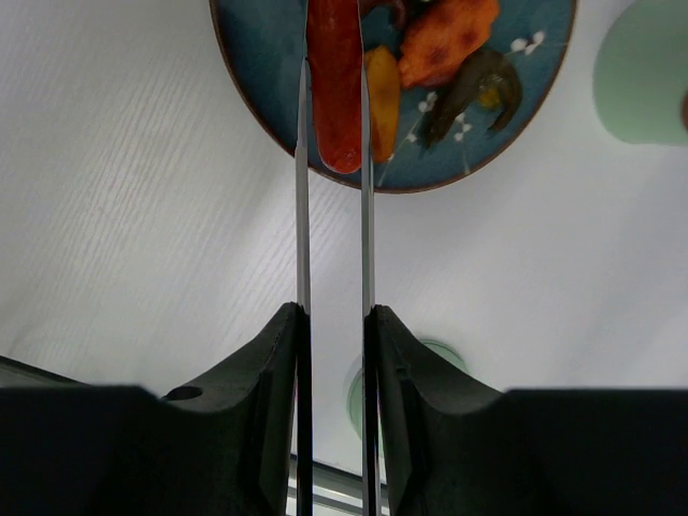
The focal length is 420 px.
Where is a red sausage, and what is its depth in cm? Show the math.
Location: (333, 32)
Edges: (312, 88), (359, 84)
Apparent size = sqrt((359 - 312)**2 + (88 - 84)**2) = 47 px
Real size ~ 1.8 cm
Depth = focal length * real size / apparent size = 420 * 1.8 / 47 = 16.1 cm
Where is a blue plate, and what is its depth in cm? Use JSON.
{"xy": [259, 31], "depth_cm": 22.7}
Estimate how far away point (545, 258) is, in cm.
34.3
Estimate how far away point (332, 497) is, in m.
0.38
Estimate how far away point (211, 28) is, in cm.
24.0
